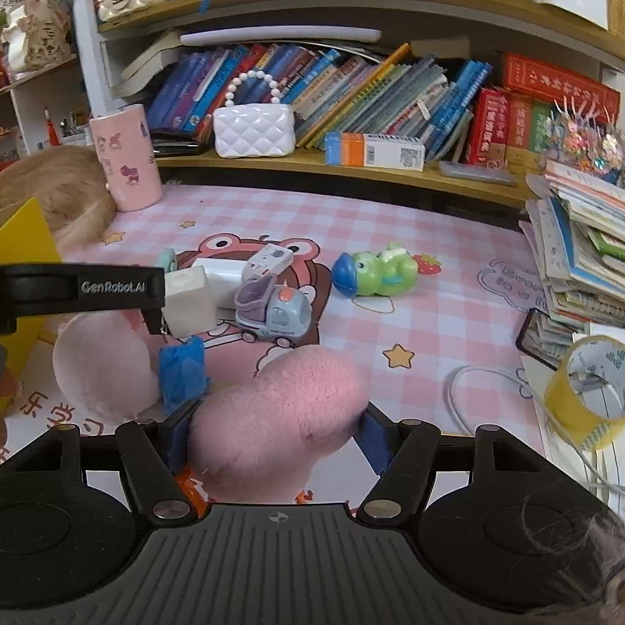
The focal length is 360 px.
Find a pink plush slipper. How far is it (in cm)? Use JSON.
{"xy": [258, 437], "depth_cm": 10.1}
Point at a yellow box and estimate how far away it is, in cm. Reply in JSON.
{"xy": [9, 237], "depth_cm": 27.5}
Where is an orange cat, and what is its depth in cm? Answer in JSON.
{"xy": [66, 176], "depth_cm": 47.2}
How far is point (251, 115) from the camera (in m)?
0.48
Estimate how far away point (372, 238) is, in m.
0.40
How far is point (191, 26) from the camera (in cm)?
47.8
